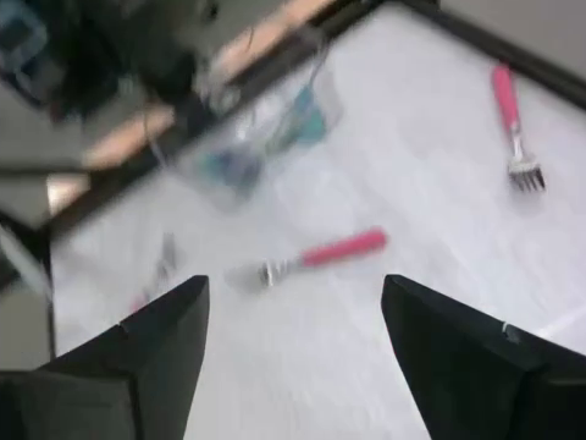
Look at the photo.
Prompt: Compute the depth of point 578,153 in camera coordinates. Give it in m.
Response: 0.42 meters

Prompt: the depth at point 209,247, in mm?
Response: 536 millimeters

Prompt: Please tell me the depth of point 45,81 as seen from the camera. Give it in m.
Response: 2.41 meters

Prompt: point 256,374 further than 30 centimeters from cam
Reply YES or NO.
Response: YES

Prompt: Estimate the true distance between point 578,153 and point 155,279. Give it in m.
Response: 0.52 meters

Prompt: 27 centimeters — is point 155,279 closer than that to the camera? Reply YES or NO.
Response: NO

